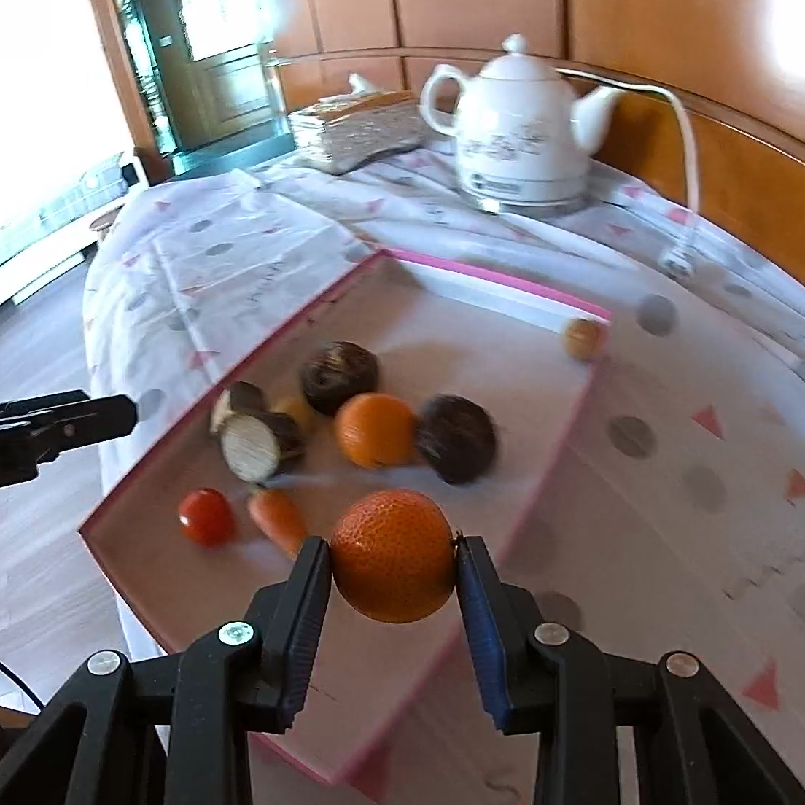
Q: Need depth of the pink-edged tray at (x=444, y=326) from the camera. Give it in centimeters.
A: 30.4 cm
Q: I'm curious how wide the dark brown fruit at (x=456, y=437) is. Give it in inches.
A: 1.5 in
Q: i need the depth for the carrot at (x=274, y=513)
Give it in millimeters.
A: 204 mm
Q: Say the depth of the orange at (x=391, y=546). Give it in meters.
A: 0.112 m
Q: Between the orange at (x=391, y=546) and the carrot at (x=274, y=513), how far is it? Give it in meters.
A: 0.108 m
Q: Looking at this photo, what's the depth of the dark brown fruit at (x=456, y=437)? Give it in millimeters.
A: 209 mm
